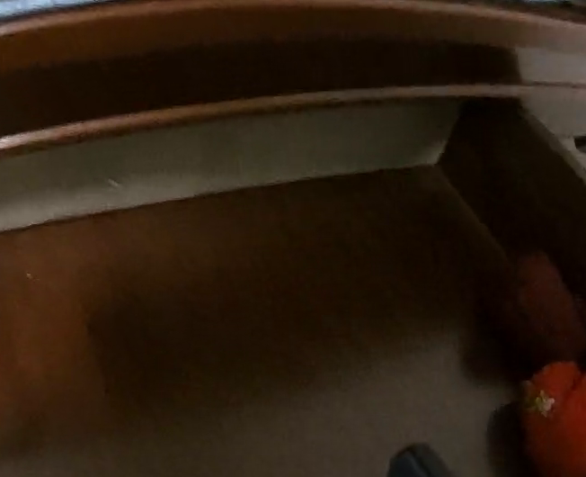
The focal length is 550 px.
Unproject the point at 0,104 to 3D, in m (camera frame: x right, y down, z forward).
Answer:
(-0.088, -0.044, 0.149)

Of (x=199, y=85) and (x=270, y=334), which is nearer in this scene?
(x=199, y=85)

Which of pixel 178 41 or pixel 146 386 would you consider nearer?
pixel 178 41

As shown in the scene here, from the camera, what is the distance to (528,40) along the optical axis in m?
0.227

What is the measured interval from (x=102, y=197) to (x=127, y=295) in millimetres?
59

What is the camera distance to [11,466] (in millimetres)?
179

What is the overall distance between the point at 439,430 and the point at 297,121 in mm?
174

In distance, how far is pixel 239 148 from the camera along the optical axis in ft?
0.962

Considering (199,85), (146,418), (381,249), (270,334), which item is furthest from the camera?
(381,249)

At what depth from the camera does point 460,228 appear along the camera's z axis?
335mm

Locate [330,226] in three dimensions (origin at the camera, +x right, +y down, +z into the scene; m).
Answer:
(0.021, -0.007, 0.308)

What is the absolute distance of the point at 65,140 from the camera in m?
0.175

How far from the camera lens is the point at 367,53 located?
199mm

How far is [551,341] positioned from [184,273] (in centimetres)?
19.2

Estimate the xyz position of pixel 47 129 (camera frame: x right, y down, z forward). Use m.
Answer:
(-0.081, -0.038, 0.169)

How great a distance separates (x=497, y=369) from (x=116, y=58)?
0.228 metres

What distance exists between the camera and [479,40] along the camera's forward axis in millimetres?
214

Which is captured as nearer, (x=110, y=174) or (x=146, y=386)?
(x=146, y=386)

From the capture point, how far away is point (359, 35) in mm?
187

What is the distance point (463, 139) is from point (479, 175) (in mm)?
25

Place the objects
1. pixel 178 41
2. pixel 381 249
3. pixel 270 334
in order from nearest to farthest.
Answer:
1. pixel 178 41
2. pixel 270 334
3. pixel 381 249

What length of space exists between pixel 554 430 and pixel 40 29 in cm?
25.0

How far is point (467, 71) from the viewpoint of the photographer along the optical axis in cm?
23.7
